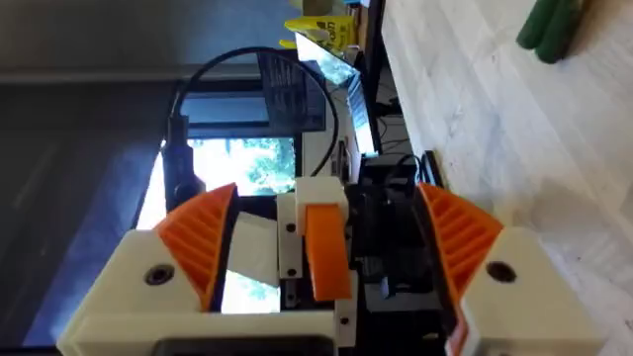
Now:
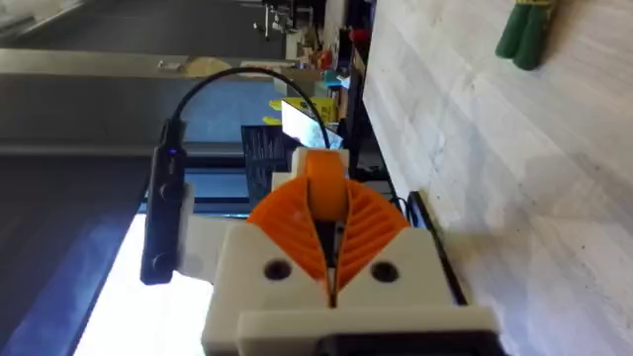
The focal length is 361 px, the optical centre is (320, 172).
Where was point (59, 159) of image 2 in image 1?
[81, 85]
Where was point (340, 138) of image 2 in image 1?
[358, 72]
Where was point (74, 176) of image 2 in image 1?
[98, 102]
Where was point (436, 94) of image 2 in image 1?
[455, 53]
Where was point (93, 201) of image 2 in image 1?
[120, 127]
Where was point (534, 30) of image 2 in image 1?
[560, 23]
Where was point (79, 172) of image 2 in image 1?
[102, 98]
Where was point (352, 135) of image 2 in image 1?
[371, 65]
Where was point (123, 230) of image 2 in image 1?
[153, 153]
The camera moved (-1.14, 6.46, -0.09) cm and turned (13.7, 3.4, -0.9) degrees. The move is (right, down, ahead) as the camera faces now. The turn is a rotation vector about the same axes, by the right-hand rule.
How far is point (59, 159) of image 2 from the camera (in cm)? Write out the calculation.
Same point in image 1: (81, 85)
Lens distortion: small
With the camera's turn undone = (81, 85) rotated by (-13.7, -3.4, 0.9) degrees = (58, 167)
Shift in y = 167 − 159 = 8 px, too small to triangulate
Depth ≈ 279.2 cm
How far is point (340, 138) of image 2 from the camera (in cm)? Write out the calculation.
Same point in image 1: (358, 72)
Lens distortion: small
With the camera's turn undone = (358, 72) rotated by (-13.7, -3.4, 0.9) degrees = (336, 161)
Shift in y = 161 − 138 = 23 px
Pixels from centre = 161 − 172 = -11 px
Depth = (focal length × move down − pixels from centre × move ahead) ÷ shift = (361 × 6.46 − (-11) × (-0.09)) ÷ 23 = (2332.06 − 0.99) ÷ 23 = 2331.07 ÷ 23 = 101.4 cm
